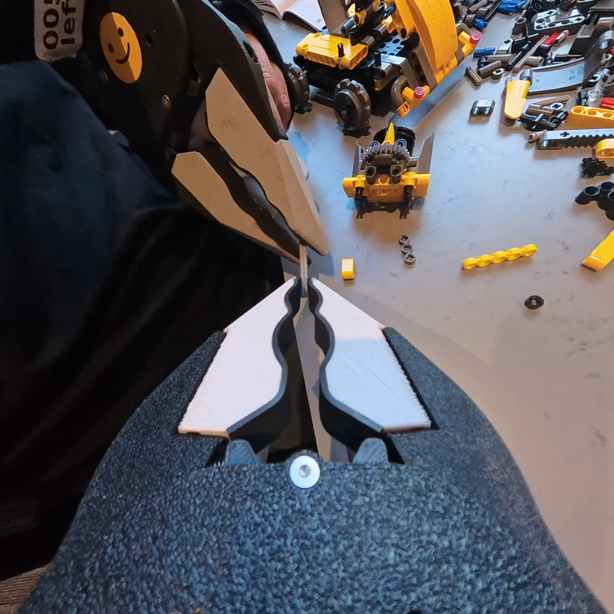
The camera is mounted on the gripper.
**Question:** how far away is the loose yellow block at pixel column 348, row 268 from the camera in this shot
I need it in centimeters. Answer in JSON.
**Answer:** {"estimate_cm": 18.1}

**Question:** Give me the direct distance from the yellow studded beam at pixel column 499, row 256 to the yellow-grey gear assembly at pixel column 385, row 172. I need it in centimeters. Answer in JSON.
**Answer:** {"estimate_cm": 8.8}

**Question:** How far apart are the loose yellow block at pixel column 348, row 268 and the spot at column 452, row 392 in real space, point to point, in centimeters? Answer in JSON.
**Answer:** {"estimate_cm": 12.0}

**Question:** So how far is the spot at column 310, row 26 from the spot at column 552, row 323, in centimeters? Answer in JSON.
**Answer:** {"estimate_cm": 44.1}

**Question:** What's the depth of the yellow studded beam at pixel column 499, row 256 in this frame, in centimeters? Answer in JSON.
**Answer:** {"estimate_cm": 15.5}

